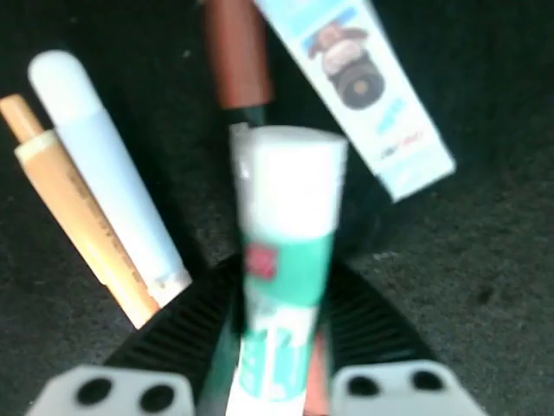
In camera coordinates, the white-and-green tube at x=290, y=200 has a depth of 9.9 centimeters.
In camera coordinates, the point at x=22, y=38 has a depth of 10.8 centimeters.
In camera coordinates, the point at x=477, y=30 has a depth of 10.0 centimeters.
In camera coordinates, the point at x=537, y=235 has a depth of 12.2 centimeters.
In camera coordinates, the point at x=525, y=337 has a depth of 13.7 centimeters.
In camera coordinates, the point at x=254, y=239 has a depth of 10.4 centimeters.
